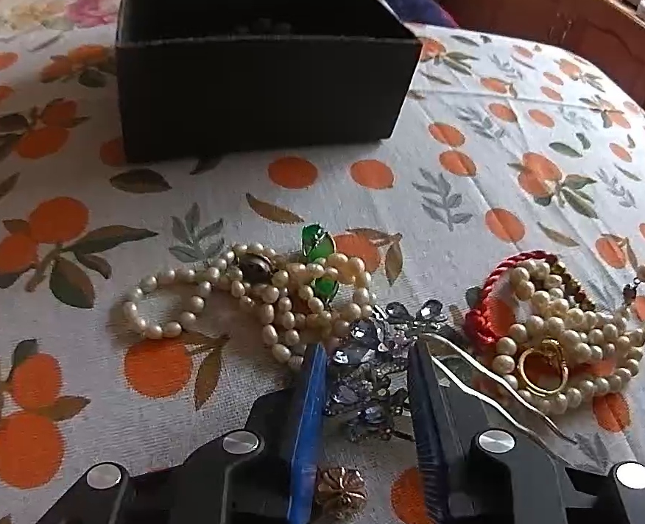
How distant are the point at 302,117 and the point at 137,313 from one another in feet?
0.350

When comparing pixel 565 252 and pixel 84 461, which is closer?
pixel 84 461

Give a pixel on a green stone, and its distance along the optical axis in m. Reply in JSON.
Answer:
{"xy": [316, 243], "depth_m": 0.159}

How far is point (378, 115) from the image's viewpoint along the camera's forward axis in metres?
0.202

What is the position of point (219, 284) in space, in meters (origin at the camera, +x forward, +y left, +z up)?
(0.149, 0.035, -0.008)

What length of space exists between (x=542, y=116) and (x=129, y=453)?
1.002 ft

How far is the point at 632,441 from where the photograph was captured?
0.450ft

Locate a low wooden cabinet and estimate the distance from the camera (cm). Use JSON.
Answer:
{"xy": [627, 37], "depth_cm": 99.5}

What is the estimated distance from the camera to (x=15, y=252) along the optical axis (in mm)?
144

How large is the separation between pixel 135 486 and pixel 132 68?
0.440ft

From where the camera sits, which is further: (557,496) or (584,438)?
(584,438)

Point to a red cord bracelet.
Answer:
[478,316]

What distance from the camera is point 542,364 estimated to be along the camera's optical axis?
0.150 m

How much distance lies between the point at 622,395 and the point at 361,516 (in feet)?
0.387

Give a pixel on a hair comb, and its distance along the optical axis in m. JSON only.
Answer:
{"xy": [377, 376], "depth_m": 0.125}

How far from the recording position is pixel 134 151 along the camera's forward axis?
0.173m

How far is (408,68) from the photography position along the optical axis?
0.183m

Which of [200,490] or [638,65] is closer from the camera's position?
[200,490]

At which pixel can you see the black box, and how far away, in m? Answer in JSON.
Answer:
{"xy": [259, 96], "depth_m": 0.172}

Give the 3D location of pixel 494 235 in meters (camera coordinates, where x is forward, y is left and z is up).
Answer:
(0.193, -0.077, 0.011)

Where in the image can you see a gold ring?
(546, 372)

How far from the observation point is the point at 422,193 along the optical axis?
20.1 cm

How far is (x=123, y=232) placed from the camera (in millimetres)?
159
